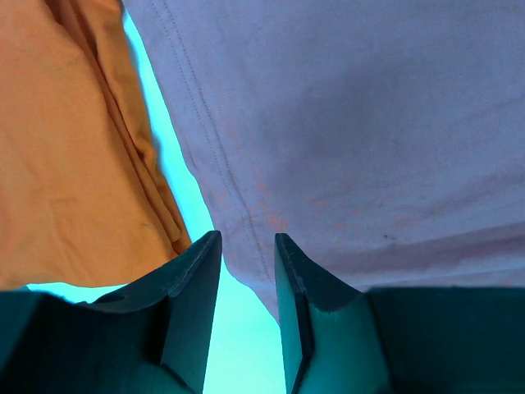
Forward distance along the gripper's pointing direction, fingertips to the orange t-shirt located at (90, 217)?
About 2.2 in.
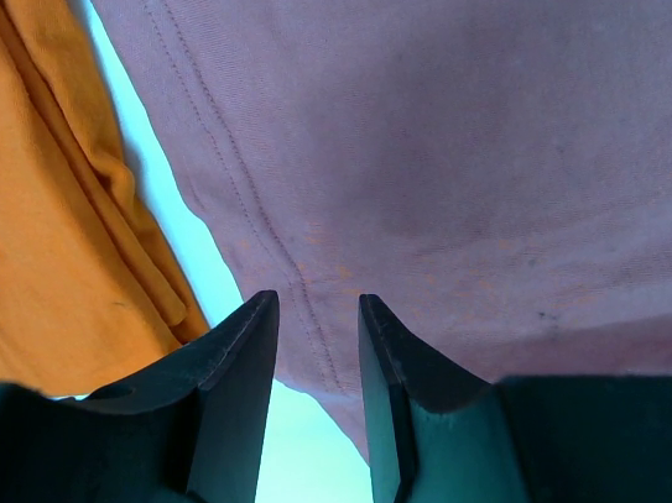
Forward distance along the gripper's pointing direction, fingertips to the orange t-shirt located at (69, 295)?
About 0.9 in.
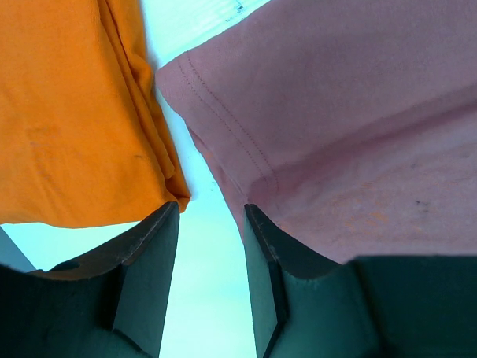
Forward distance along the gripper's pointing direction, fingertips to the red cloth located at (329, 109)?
About 1.9 in.
